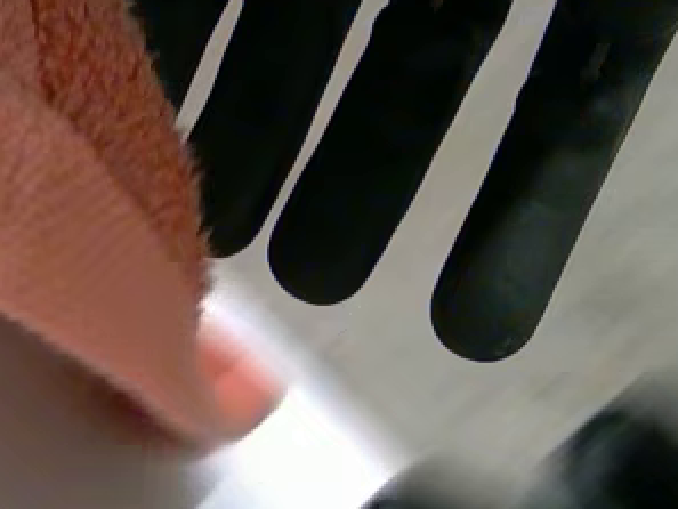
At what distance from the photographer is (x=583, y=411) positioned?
21.48 inches

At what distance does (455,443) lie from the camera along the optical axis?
579 millimetres

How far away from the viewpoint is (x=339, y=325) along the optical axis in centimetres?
57.5

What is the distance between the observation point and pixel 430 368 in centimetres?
57.3
